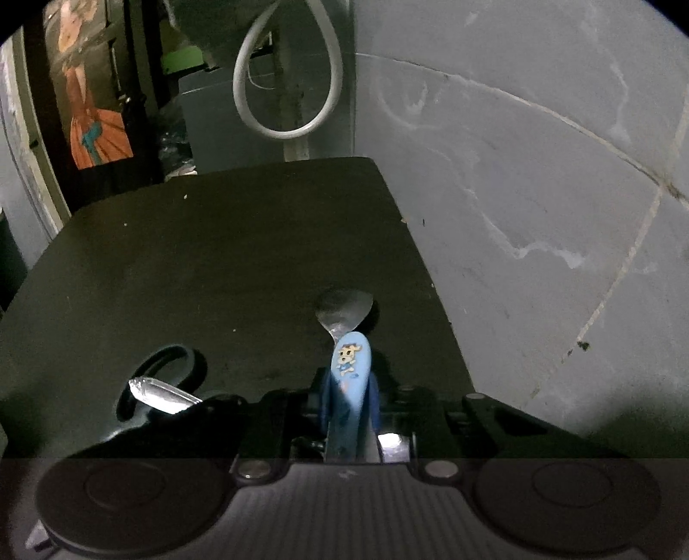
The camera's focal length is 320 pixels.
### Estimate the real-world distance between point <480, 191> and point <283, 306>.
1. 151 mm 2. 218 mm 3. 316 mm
1. 151 mm

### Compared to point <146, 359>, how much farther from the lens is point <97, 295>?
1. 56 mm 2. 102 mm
1. 56 mm

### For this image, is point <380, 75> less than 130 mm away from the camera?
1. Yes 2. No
2. No

